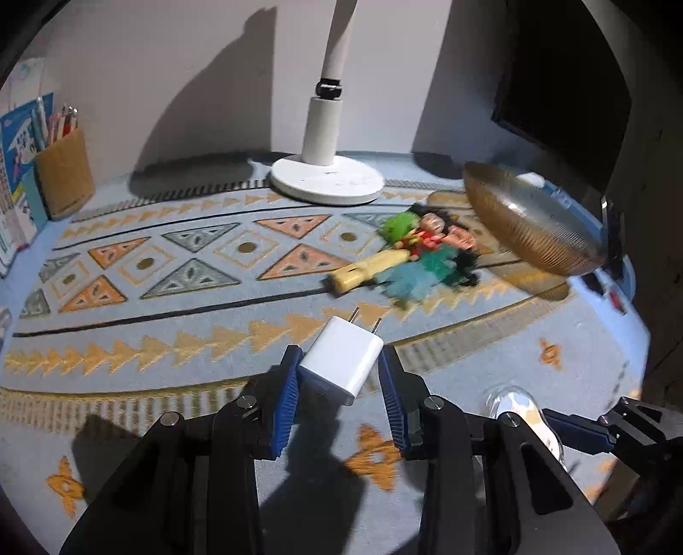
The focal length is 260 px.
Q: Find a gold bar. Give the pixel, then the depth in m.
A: This photo doesn't show any gold bar.
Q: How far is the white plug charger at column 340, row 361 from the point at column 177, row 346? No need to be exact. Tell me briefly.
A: ~0.12 m
